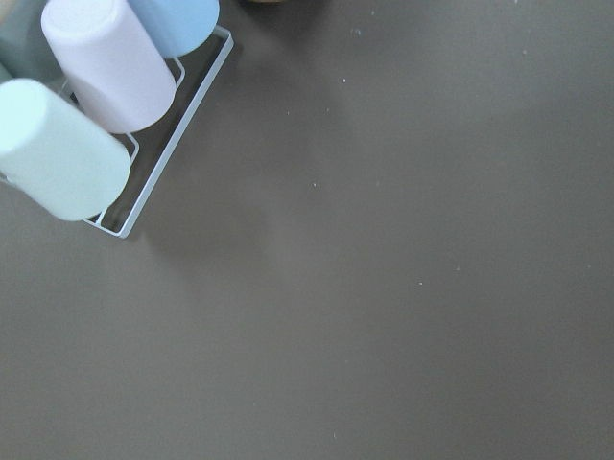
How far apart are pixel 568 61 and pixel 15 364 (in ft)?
1.965

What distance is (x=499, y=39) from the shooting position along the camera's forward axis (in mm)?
445

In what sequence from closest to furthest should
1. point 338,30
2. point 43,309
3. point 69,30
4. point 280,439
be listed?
point 69,30, point 280,439, point 43,309, point 338,30

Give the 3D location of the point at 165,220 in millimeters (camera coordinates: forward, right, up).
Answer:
(426, -135, 11)

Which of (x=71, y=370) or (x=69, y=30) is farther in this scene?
(x=71, y=370)

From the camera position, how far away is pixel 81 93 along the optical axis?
0.321 metres

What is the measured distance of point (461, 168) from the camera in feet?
1.384

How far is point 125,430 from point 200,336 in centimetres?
10.2

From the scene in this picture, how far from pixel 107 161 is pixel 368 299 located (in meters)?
0.242

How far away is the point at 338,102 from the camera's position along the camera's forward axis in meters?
0.441

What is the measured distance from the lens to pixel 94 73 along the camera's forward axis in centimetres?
30.3

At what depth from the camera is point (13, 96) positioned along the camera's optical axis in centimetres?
27.9

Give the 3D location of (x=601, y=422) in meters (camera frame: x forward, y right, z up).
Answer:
(0.373, 0.247, -0.160)

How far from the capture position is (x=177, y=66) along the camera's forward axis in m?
0.454

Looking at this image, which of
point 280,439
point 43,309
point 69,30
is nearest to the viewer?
point 69,30

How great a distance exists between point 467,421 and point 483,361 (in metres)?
0.052

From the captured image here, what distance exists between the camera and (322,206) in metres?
0.421

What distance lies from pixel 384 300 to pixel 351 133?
16.3 centimetres

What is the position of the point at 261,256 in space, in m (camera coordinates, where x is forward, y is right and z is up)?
(0.415, -0.043, -0.022)

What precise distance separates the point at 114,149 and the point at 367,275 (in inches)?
9.24

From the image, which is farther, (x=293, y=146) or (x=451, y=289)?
(x=293, y=146)

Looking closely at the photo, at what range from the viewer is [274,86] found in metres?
0.447

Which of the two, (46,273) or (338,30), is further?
(338,30)
